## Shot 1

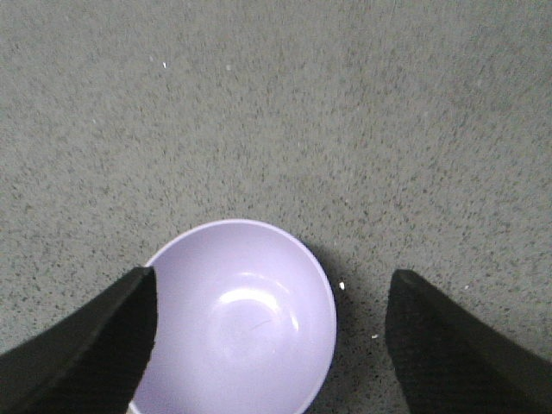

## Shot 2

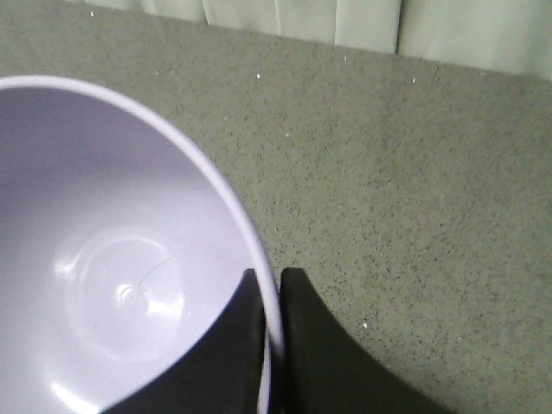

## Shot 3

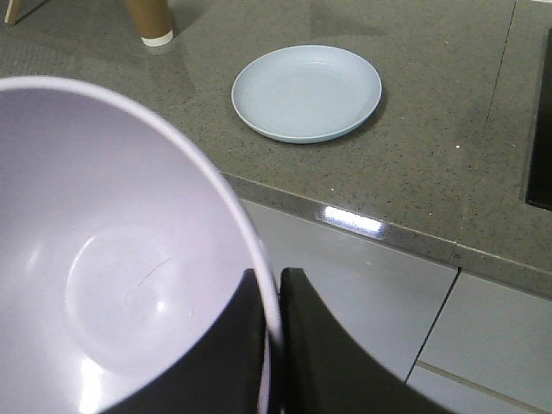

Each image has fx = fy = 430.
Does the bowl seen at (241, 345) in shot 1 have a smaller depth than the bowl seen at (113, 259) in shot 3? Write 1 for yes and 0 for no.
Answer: 0
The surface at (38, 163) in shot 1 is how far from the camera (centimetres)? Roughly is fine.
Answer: 42 cm
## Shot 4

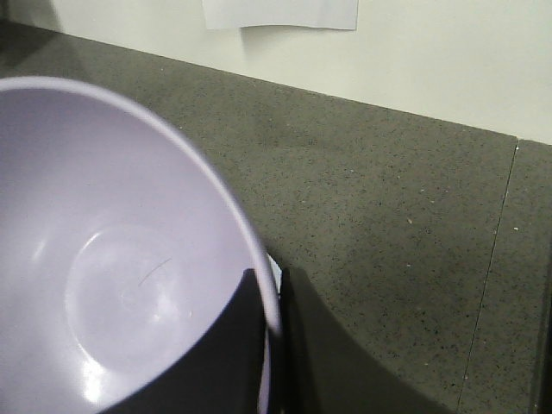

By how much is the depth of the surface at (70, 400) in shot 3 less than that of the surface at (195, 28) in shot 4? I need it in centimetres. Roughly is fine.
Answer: 55 cm
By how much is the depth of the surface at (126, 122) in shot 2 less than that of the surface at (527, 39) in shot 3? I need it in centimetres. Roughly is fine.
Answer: 58 cm
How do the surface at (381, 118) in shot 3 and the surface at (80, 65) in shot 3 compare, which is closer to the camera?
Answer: The surface at (381, 118) in shot 3
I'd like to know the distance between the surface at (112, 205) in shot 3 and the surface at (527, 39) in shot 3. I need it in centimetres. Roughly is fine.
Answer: 78 cm
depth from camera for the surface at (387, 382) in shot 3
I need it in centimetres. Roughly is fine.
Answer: 7 cm
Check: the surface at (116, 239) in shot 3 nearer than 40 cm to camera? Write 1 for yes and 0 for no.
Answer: 1
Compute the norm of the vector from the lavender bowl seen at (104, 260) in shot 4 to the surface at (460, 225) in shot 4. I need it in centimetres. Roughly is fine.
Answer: 43 cm
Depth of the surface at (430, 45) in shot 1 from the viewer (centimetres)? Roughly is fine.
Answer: 41 cm
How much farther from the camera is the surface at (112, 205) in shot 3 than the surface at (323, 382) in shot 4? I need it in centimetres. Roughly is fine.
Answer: 9 cm
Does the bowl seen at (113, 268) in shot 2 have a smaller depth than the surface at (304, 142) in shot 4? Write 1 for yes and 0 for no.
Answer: 1
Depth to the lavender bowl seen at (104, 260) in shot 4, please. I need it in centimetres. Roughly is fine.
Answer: 16 cm
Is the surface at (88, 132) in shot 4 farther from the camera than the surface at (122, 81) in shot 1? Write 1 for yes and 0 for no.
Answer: 0
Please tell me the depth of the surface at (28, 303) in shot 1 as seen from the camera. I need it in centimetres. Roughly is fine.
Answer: 34 cm
